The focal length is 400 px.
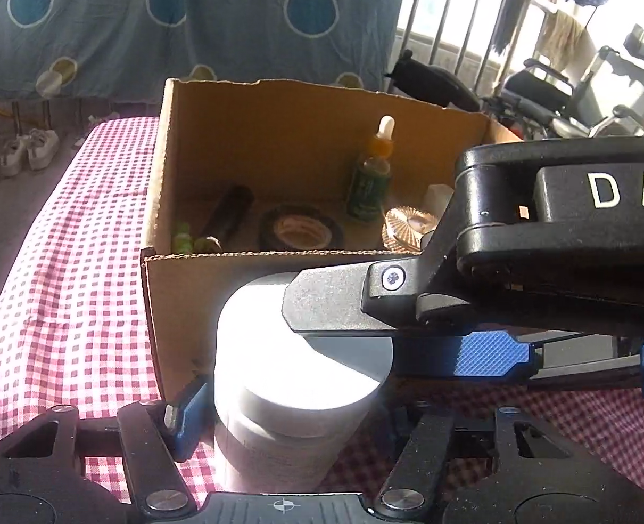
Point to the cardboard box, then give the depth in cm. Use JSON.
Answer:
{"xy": [188, 323], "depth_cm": 13.2}

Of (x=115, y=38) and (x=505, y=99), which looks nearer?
(x=115, y=38)

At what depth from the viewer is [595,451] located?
0.213 meters

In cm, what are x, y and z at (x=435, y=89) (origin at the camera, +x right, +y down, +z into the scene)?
(34.4, -51.5, 108.8)

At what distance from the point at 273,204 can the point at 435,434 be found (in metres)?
0.274

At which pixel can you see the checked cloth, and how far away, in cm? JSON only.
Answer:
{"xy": [71, 281], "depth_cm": 23.3}

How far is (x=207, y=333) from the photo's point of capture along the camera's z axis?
0.137m

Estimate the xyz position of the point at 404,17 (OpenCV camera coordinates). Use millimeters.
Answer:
(345, -968, 1353)

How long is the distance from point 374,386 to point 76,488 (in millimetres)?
73

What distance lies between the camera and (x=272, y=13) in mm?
1207

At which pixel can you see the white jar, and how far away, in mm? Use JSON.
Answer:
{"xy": [294, 393], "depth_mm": 93}

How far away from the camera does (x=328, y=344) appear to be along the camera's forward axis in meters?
0.105

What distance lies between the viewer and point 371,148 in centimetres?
30.4

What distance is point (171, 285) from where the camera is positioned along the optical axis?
0.390ft

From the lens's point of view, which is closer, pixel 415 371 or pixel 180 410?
pixel 180 410

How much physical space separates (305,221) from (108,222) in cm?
15.7

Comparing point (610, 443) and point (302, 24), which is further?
point (302, 24)

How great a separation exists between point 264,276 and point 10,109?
66.32 inches

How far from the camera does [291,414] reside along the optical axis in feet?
0.301

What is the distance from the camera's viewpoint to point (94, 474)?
147 millimetres
